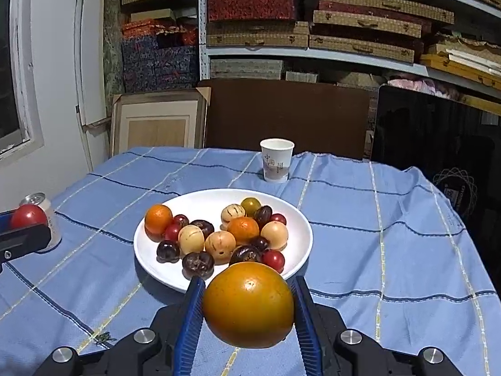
In the camera's view, which way would the white paper cup need to slide to line up with the red round tomato at pixel (28, 216): left or right? Left
To check whether a tray fits between them, you run a ruler from the large round orange fruit at pixel (247, 304) toward the red round tomato at pixel (28, 216). Which way in the picture does it point, left or right? Left
